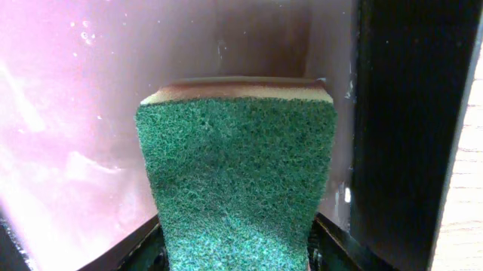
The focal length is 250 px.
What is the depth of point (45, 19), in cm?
8.8
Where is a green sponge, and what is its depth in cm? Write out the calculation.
Position in the image: (238, 181)
Opposite edges: (147, 173), (327, 173)
Span in pixels = 327 - 147 = 180 px
True span ~ 5.2 cm
Distance = focal length * true span / span in pixels = 250 * 5.2 / 180 = 7.2 cm
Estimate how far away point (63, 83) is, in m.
0.10
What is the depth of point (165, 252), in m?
0.08
